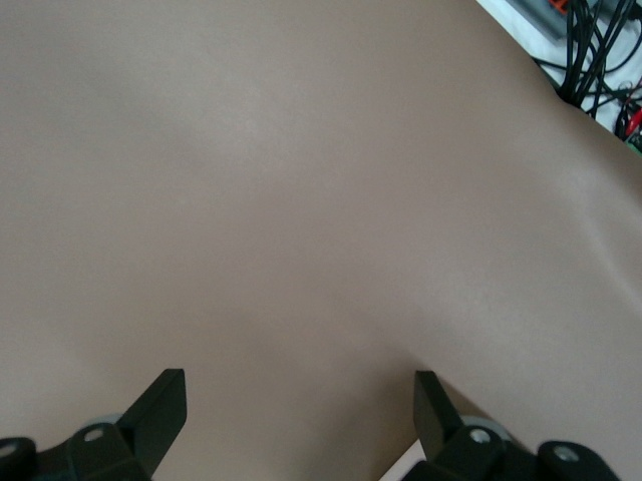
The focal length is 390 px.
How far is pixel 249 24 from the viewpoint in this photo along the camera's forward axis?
1.532 feet

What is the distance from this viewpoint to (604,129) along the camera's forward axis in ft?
1.588

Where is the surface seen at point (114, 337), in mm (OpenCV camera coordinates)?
(-276, 122, 509)

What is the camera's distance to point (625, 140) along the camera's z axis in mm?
486

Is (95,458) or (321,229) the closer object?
(95,458)

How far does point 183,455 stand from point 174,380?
0.478 m

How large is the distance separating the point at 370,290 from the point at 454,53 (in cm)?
31.2

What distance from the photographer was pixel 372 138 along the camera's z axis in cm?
48.4

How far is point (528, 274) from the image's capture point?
1.655 ft

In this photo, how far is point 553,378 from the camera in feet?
1.710

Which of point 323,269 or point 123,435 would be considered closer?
point 123,435

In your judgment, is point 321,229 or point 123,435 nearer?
point 123,435

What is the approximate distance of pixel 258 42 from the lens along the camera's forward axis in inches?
18.49

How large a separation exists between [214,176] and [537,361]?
48.9 cm

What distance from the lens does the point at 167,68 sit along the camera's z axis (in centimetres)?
47.2

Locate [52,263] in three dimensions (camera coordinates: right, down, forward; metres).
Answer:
(-0.350, 0.024, 0.497)

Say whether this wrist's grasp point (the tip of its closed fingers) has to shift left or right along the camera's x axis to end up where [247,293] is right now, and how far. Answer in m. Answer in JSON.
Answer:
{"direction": "left", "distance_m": 0.089}

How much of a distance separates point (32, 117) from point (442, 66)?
1.673 feet

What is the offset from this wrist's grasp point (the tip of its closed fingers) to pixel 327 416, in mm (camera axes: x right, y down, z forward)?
(15, 170, 360)

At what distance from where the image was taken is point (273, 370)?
0.517 meters

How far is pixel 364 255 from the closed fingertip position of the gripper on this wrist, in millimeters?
345

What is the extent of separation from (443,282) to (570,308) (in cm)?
17.4

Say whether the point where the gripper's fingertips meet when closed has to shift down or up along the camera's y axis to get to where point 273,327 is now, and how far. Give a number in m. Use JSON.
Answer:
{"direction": "down", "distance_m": 0.046}

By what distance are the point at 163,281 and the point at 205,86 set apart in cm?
25.1

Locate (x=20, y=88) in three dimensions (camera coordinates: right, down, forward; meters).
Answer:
(-0.372, -0.191, 0.472)
